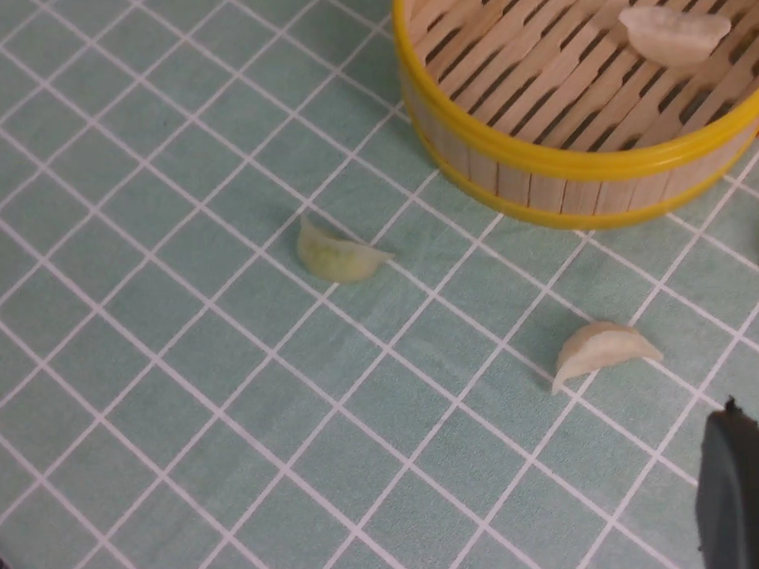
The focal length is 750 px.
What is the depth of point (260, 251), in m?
0.434
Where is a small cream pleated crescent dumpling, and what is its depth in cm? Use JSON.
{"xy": [673, 36], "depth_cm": 42.4}
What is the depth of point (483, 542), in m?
0.367
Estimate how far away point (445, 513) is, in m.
0.374
